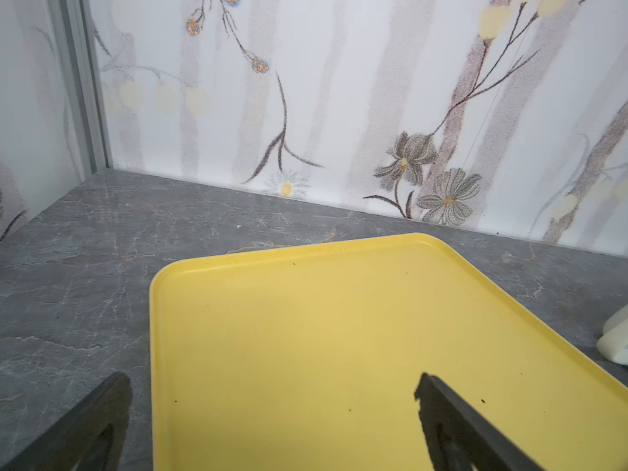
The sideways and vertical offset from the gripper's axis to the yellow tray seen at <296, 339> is 20 mm to the right and 107 mm down.
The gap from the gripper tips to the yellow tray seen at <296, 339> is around 161 mm.
